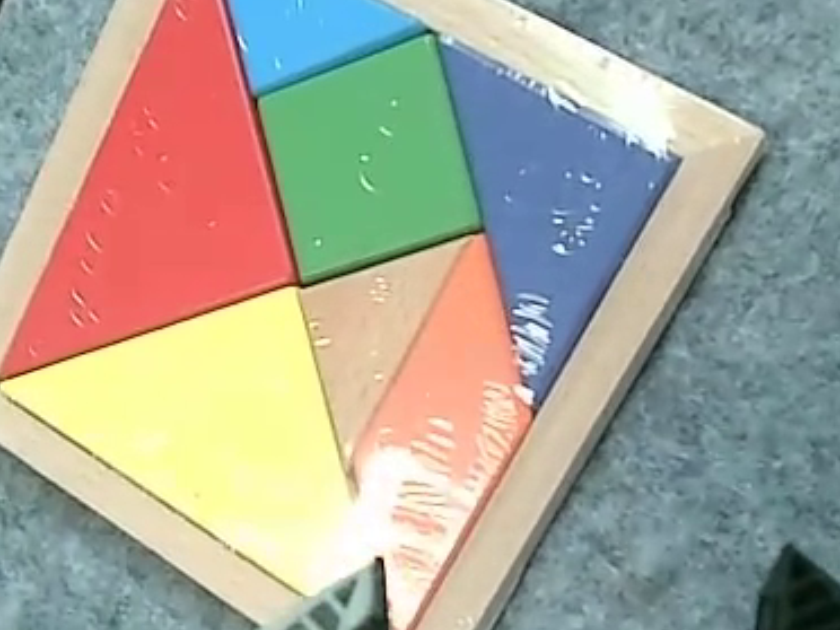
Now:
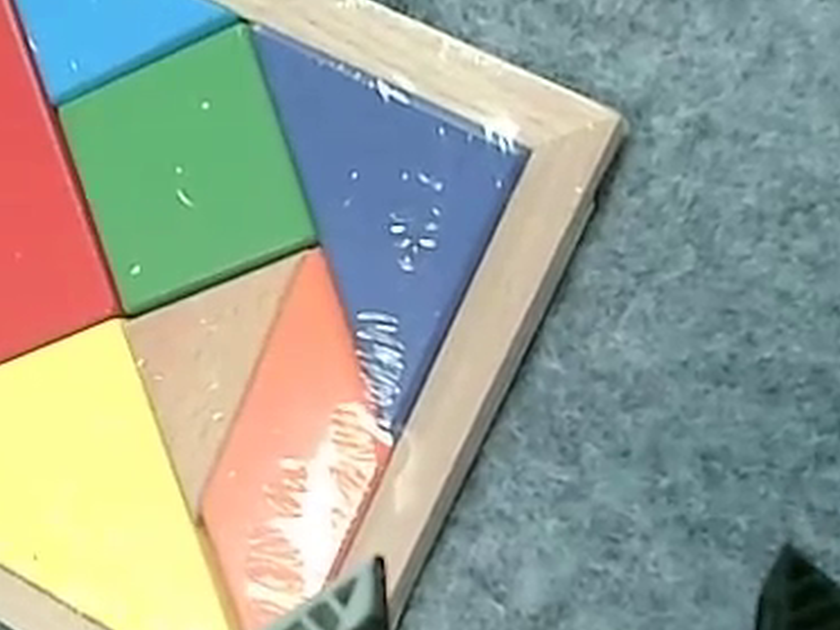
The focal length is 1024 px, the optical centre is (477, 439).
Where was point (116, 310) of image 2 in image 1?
[293, 278]
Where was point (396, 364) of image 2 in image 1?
[544, 340]
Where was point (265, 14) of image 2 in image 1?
[452, 27]
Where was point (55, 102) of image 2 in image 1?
[256, 94]
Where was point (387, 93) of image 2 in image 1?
[557, 102]
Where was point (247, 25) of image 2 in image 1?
[434, 36]
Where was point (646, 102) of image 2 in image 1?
[784, 125]
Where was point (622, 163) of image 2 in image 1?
[758, 177]
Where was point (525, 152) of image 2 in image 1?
[676, 160]
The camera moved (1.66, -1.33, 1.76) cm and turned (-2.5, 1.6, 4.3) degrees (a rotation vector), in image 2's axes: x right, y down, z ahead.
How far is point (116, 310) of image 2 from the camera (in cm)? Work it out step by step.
Same point in image 1: (293, 278)
Lens distortion: small
Corrected for the turn = (293, 278) rotated by (2.5, -1.6, -4.3) degrees = (248, 246)
Disparity in x = 248 - 116 = 132 px
Pixels from centre = 248 - 477 = -229 px
Depth = (focal length * move right - pixels from centre * move ahead) / disparity = (1024 * 1.66 - (-229) * 1.76) / 132 = (1699.84 - (-403.04)) / 132 = 2102.88 / 132 = 15.9 cm
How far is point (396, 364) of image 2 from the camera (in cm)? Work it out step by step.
Same point in image 1: (544, 340)
Lens distortion: small
Corrected for the turn = (544, 340) rotated by (2.5, -1.6, -4.3) degrees = (506, 291)
Disparity in x = 506 - 396 = 110 px
Pixels from centre = 506 - 477 = 29 px
Depth = (focal length * move right - pixels from centre * move ahead) / disparity = (1024 * 1.66 - 29 * 1.76) / 110 = (1699.84 - 51.04) / 110 = 1648.8 / 110 = 15.0 cm
